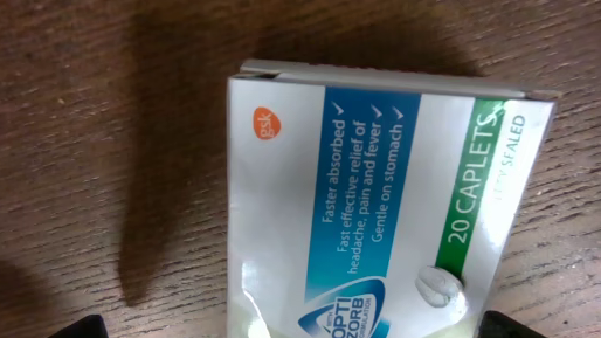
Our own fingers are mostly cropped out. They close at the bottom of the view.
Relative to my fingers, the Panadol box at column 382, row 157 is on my right.
